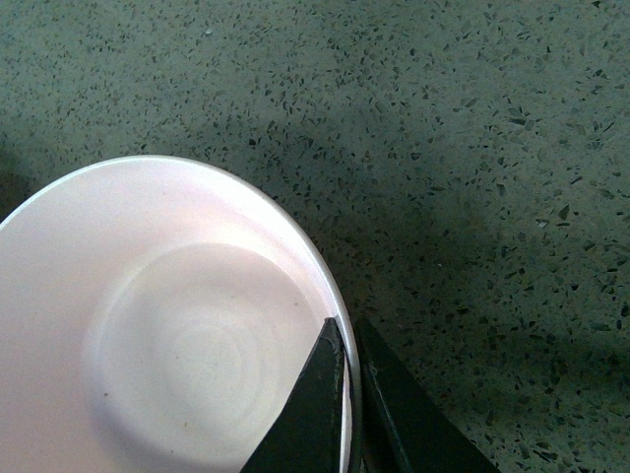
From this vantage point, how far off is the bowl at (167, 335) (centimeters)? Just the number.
14.2
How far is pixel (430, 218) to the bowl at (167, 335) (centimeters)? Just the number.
10.1
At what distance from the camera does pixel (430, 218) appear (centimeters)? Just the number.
12.8
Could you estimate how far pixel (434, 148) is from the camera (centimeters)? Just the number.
13.2
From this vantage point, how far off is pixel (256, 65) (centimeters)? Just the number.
15.9
